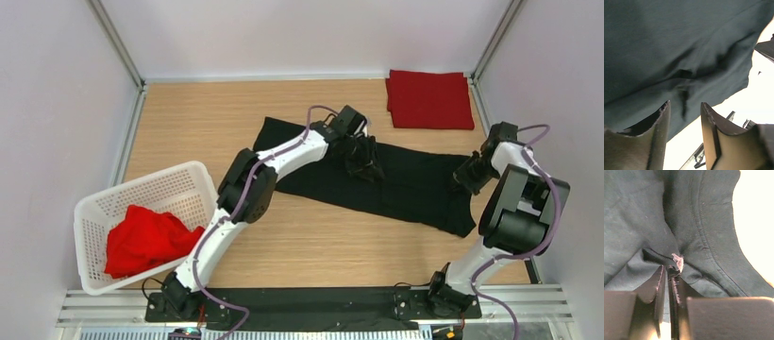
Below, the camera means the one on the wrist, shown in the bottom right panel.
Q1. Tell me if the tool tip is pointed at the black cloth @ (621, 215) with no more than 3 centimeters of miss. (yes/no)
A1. no

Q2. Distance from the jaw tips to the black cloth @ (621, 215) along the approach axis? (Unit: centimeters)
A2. about 3.2 centimeters

